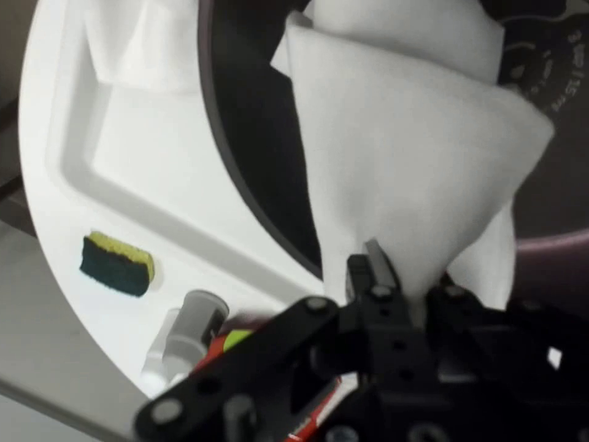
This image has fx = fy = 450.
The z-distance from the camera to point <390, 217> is 14.7 centimeters.
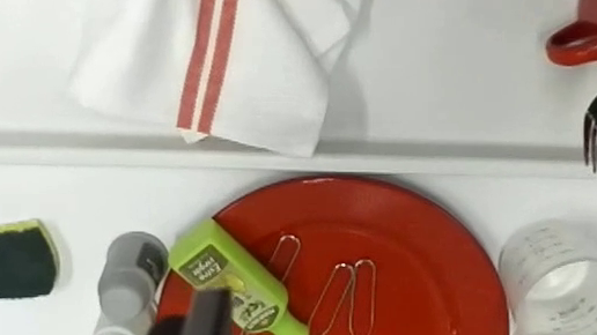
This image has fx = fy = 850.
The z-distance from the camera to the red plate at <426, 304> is 59.5 centimeters.
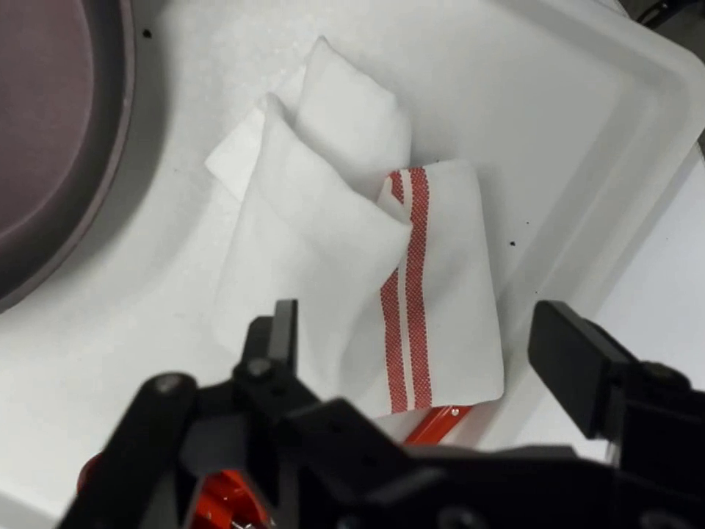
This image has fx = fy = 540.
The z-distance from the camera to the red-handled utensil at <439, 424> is 34.1 centimeters.
